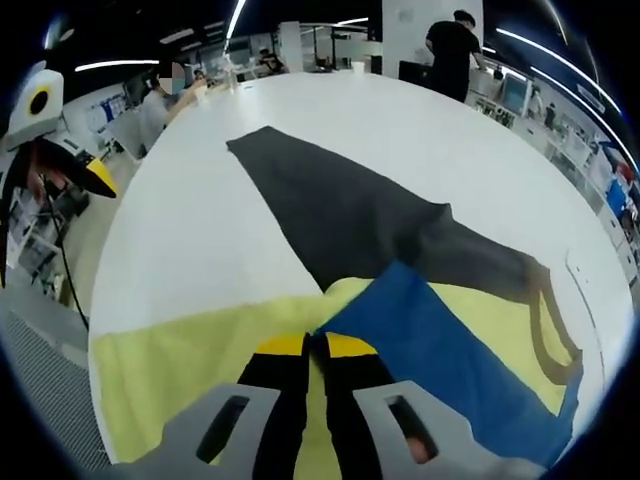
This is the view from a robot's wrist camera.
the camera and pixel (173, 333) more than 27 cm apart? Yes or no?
No.
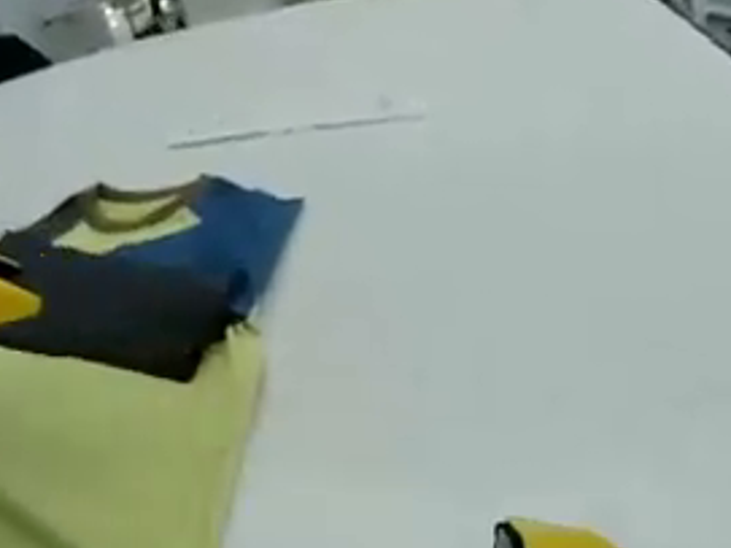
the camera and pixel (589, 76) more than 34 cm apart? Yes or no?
Yes.
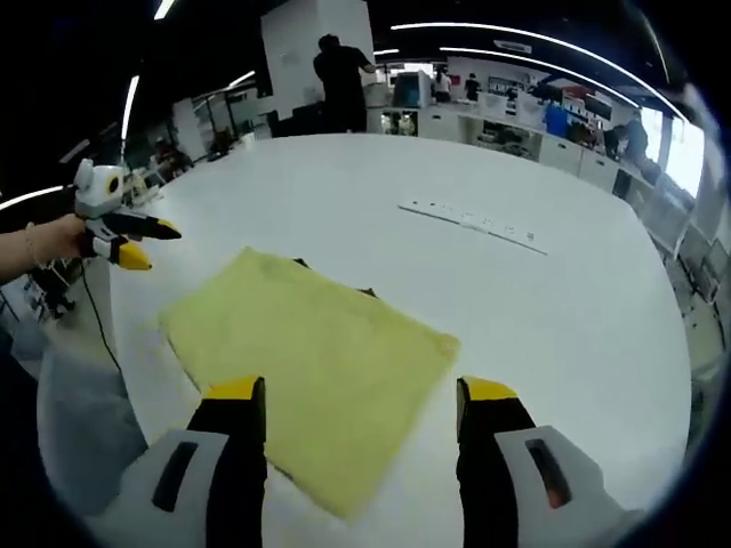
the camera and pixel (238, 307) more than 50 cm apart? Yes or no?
No.
